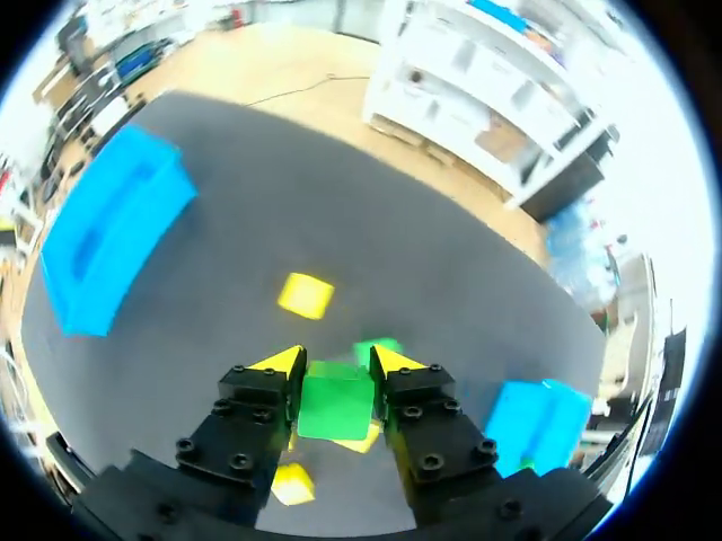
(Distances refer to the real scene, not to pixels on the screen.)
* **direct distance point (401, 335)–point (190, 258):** 23.0 centimeters
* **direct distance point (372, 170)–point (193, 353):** 28.6 centimeters
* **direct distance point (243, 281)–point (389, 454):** 22.7 centimeters
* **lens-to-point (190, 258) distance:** 21.4 centimeters
